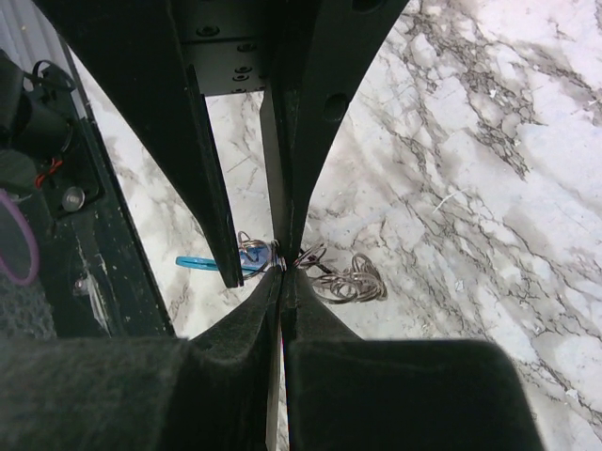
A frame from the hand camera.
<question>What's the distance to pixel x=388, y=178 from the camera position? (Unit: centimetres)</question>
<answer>36.8cm</answer>
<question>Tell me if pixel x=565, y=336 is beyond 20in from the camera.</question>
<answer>no</answer>
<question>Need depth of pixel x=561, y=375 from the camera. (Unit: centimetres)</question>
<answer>31.0cm</answer>
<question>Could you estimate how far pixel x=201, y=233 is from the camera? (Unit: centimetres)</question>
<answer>39.9cm</answer>
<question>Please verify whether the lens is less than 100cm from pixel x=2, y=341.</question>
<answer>yes</answer>
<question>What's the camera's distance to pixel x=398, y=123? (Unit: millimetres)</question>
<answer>375mm</answer>
